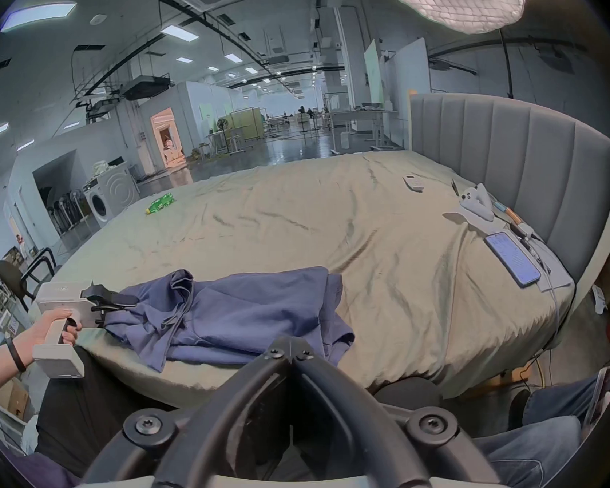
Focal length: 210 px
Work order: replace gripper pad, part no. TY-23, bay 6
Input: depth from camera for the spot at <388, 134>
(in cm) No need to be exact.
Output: Roughly 385 cm
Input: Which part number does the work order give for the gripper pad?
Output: TY-23
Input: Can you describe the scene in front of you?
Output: I'm looking across a bed with a beige sheet and a grey headboard, set in a large indoor workspace with ceiling lights. A bluish-purple garment lies near the front edge, and a hand on the left holds a white device with a black gripper touching it. A washing machine and various furniture stand in the background.
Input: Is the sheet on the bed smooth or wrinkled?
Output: The sheet is wrinkled.
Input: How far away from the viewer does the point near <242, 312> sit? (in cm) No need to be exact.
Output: Roughly 26 cm
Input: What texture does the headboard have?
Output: It is padded, with vertical channels running down it.
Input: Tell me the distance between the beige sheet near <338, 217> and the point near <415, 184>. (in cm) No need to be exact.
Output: Roughly 34 cm
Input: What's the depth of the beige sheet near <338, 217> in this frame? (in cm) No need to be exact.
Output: Roughly 53 cm
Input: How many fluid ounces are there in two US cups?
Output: 16 fluid ounces
